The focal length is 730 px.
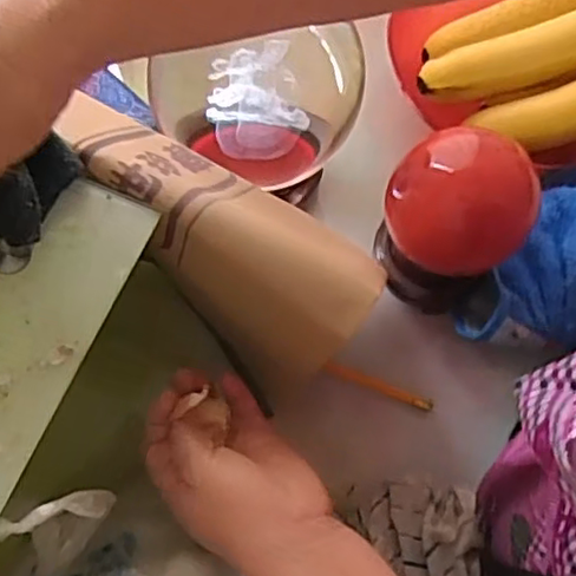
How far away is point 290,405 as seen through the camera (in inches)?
21.15

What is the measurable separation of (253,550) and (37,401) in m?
0.126

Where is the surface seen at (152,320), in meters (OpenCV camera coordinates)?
(-0.109, 0.027, 0.578)

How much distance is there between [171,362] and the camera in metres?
0.569

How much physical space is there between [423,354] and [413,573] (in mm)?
170

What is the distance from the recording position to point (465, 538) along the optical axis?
0.452 m

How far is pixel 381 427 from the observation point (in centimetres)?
54.3

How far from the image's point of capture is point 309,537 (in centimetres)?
34.8

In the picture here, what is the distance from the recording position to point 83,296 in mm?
360

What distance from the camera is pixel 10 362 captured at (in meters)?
0.343

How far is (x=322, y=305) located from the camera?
369 mm

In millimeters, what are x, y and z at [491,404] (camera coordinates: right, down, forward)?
(150, 88, 558)

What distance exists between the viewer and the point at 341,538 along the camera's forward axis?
35.3 cm

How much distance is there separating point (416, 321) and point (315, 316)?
218mm

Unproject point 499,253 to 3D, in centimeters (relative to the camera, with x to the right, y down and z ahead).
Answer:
(13.3, -2.1, 48.3)
